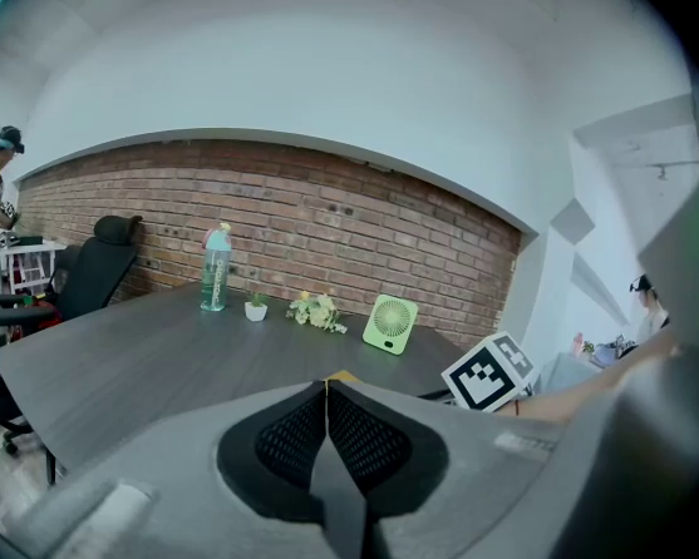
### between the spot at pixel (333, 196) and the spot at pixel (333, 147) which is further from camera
The spot at pixel (333, 196) is deeper.

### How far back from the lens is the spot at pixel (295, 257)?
81.4 cm, roughly.

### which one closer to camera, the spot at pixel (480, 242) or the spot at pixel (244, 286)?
The spot at pixel (244, 286), it seems.

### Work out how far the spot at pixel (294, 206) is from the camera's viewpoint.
About 78.4 cm from the camera.

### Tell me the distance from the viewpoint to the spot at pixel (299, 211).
Around 79.1 cm.

